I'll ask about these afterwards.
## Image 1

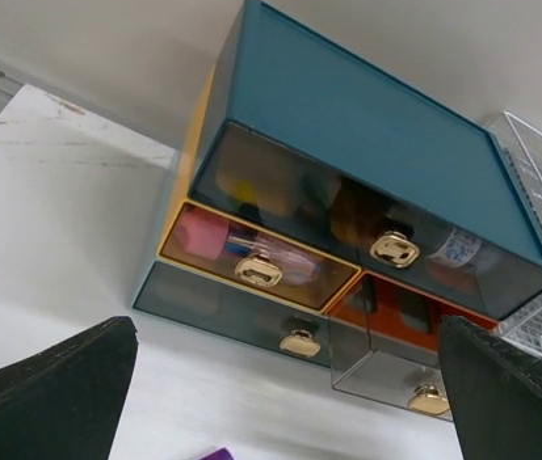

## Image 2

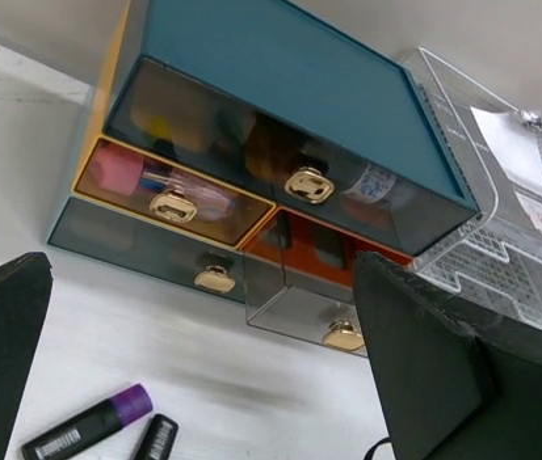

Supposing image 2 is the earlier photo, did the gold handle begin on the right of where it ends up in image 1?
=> No.
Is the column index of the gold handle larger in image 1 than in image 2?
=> Yes.
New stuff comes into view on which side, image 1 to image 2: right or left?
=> Right.
